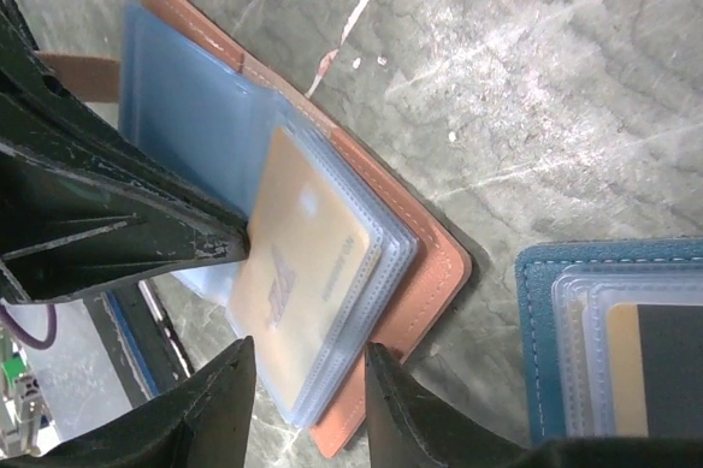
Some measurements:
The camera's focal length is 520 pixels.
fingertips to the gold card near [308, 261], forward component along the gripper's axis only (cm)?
Roughly 3 cm.
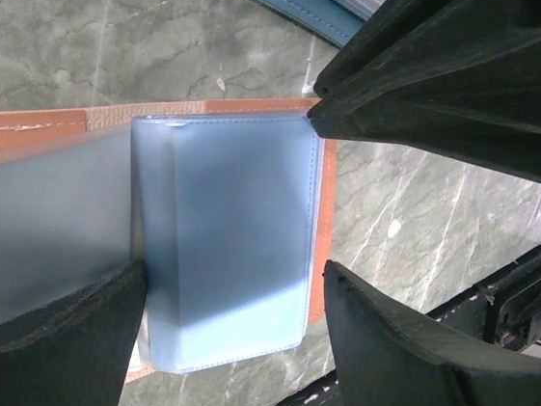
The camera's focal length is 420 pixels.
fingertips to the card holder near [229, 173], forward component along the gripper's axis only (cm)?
Roughly 2 cm.
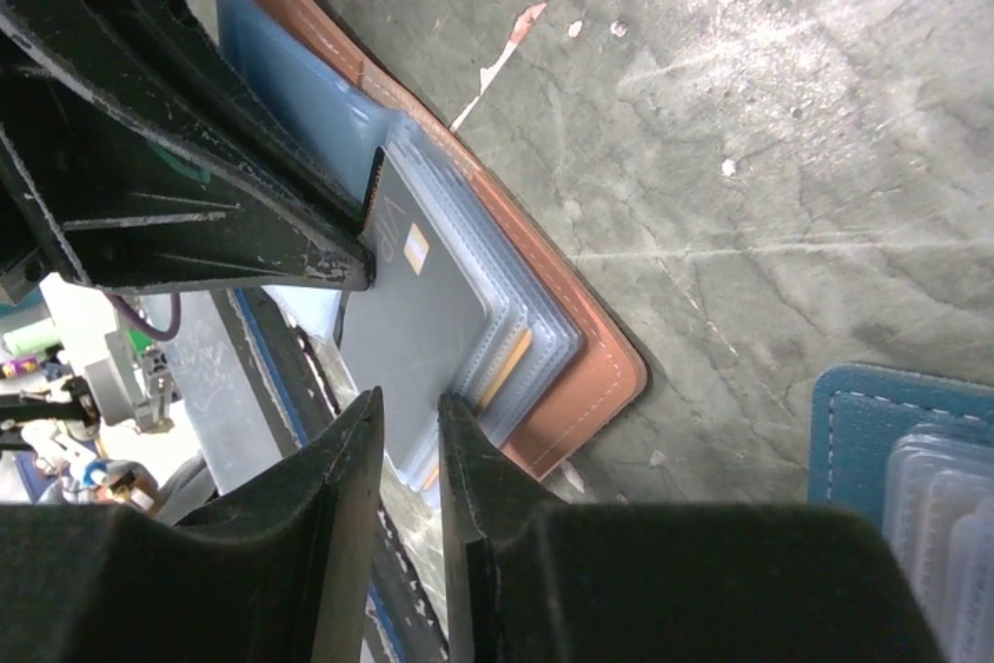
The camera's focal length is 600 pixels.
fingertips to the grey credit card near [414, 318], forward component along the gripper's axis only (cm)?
Roughly 2 cm.
